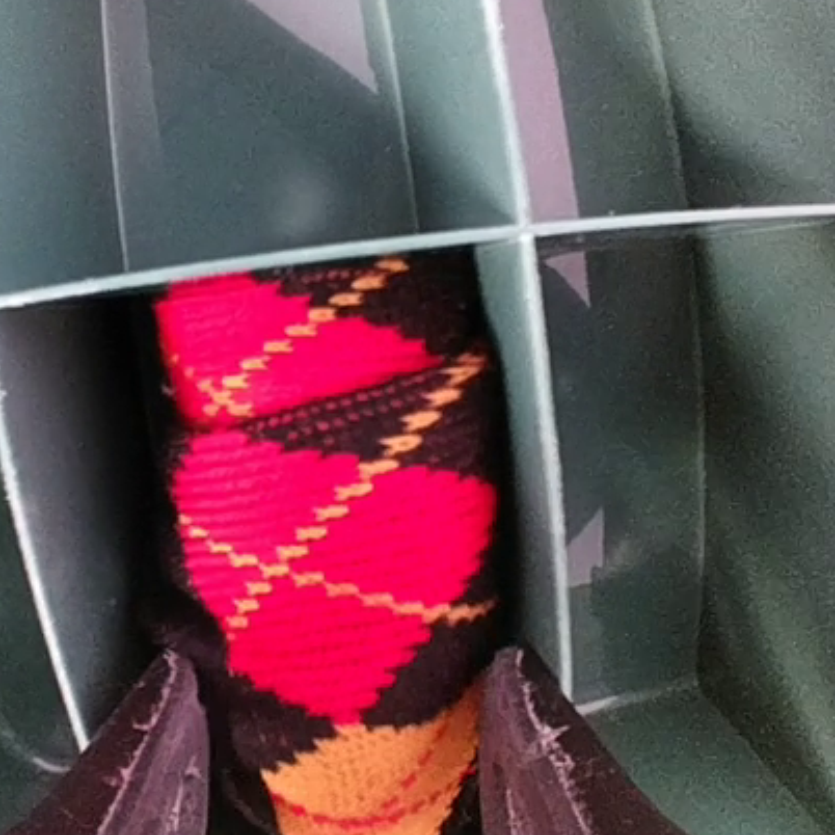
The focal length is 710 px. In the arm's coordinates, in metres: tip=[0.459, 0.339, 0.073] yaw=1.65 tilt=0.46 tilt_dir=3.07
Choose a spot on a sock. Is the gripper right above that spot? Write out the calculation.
Sock: pixel (333, 491)
Spot straight below the gripper: (342, 728)
Gap right in the picture ≈ -0.002 m
Gap up in the picture ≈ 0.037 m
Picture right, in the arm's axes = (cos(yaw), sin(yaw)) = (cos(1.65), sin(1.65)) = (-0.079, 0.997)
Picture up, in the arm's axes = (-sin(yaw), cos(yaw)) = (-0.997, -0.079)
Move = gap right × picture right + gap up × picture up = -0.002 × (-0.079, 0.997) + 0.037 × (-0.997, -0.079) = (-0.037, -0.005) m
Goal = tip + move = (0.459, 0.339) + (-0.037, -0.005) = (0.422, 0.334) m
Length of the move = √((-0.037)² + (-0.005)²) = 0.037 m
Lined up (within 0.02 m)? 0.037 ≥ 0.02, so no
